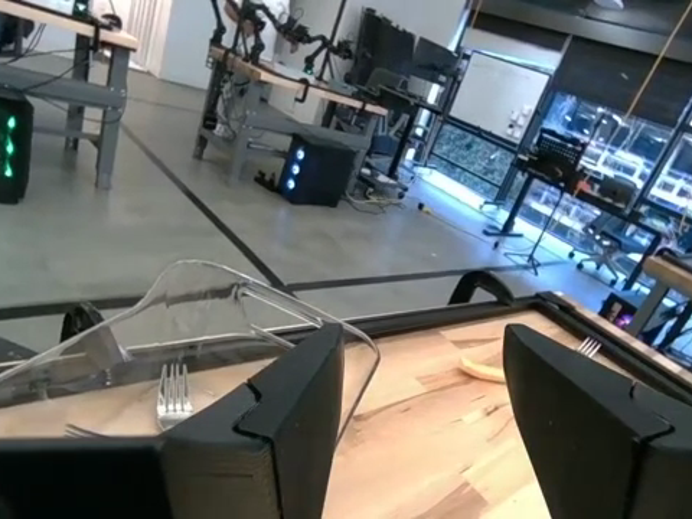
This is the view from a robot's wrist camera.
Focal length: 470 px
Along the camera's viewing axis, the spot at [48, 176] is 249.1 centimeters out.
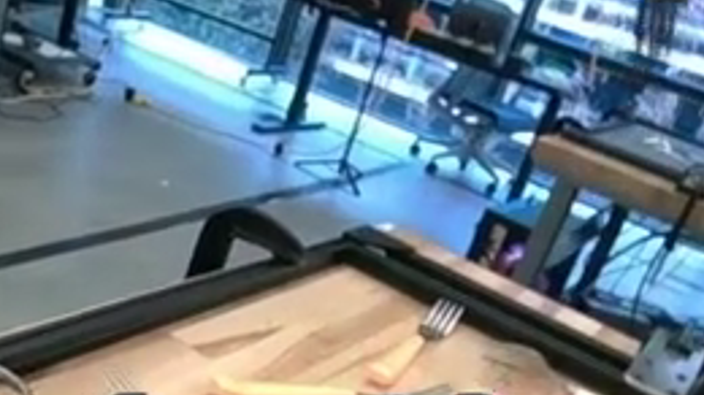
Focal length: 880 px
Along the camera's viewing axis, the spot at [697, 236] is 202.6 centimeters out.
